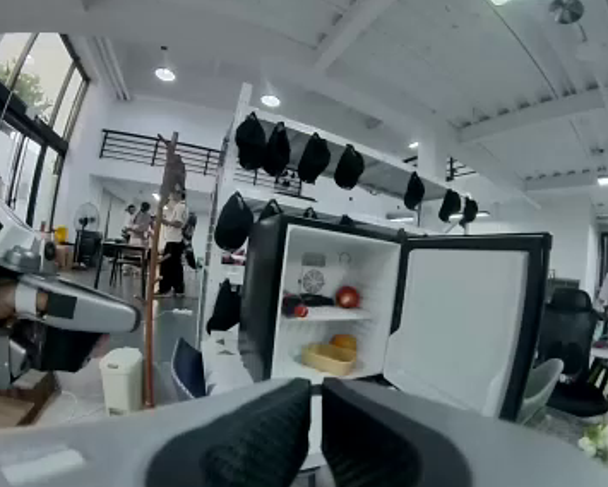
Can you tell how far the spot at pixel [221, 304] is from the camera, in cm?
115.2 cm
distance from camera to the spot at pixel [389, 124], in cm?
256.8 cm
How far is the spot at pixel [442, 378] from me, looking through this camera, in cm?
53.3 cm
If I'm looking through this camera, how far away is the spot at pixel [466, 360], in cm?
48.4 cm
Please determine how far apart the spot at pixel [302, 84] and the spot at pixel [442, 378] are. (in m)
2.394 m
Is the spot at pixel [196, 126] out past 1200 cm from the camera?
no
